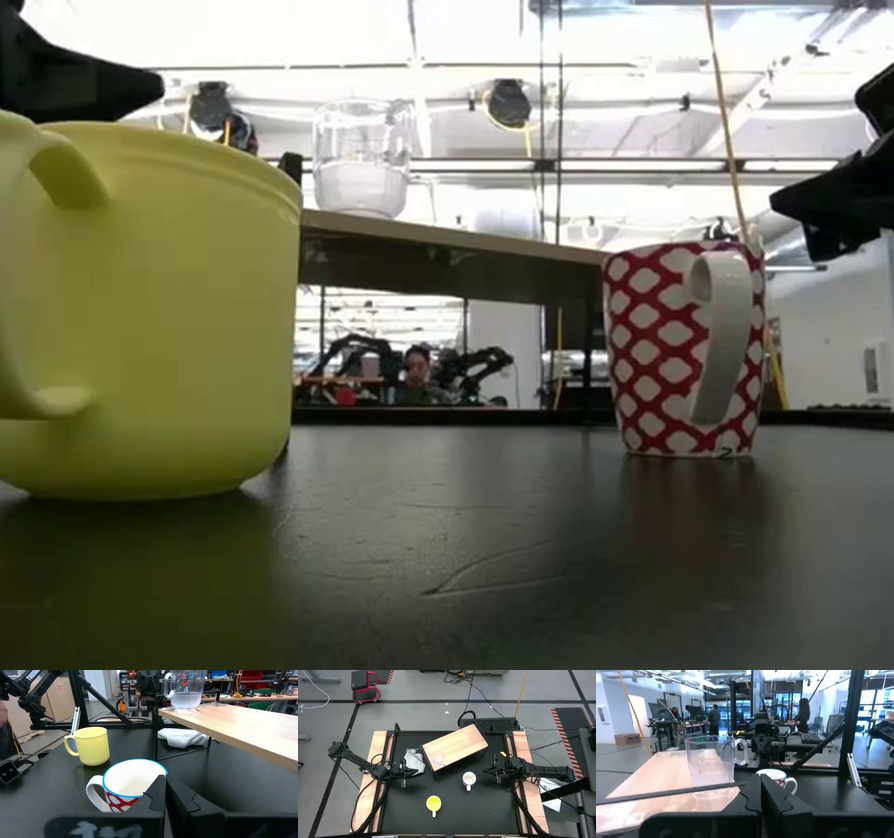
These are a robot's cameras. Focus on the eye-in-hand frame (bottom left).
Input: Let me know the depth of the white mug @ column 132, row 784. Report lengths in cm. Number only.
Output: 21.9
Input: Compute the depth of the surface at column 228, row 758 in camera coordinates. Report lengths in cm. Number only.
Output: 45.3
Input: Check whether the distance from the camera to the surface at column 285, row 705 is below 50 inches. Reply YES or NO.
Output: NO.
